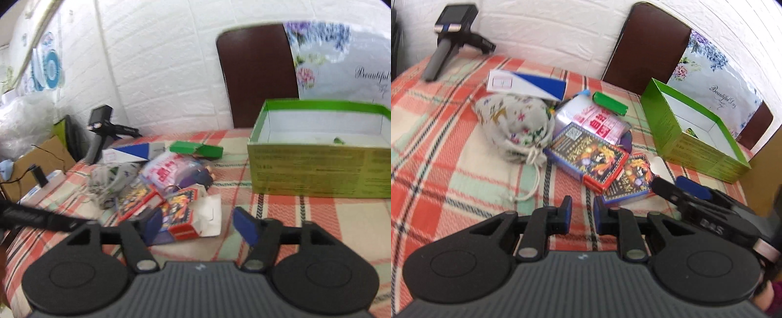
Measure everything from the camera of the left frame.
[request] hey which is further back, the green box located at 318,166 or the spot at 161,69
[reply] the spot at 161,69
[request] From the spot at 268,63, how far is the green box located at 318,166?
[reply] 28.7 cm
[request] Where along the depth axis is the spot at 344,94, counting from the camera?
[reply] 28.7 cm
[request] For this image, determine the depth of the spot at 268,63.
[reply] 33.2 cm
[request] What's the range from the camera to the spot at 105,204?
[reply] 25.0 cm
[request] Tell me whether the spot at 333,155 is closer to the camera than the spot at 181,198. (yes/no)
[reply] yes
